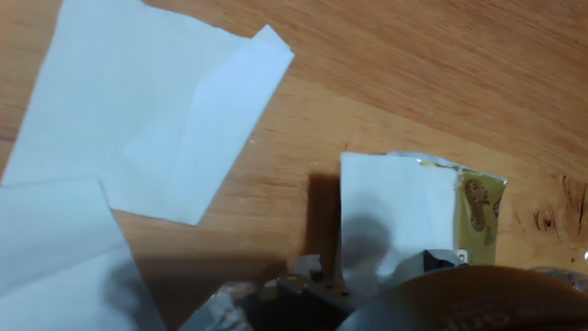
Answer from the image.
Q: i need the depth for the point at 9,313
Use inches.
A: 8.2 in or so.
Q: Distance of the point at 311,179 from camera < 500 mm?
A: Yep
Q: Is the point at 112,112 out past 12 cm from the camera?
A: Yep
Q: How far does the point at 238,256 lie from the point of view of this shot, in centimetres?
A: The camera is 25.1 cm from the point at 238,256.
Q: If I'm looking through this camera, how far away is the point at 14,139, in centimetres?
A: Maybe 21.4 cm.
